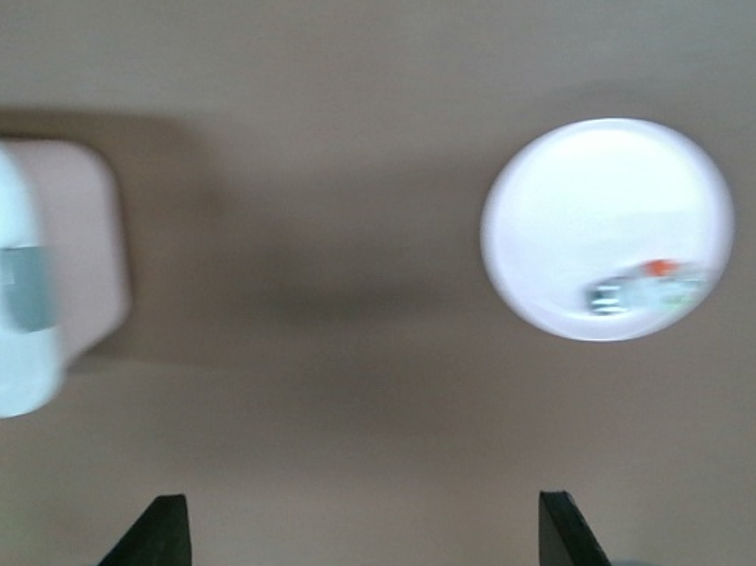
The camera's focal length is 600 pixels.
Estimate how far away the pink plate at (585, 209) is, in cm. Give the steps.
Real size ≈ 20.4 cm
Edge pixels: (480, 230), (733, 230)
Size in pixels = 733 - 480 = 253 px
Depth = focal length * real size / size in pixels = 600 * 20.4 / 253 = 48.4 cm
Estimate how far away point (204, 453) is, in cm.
65.1
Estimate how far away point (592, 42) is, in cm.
45.5
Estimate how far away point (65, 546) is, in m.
0.74
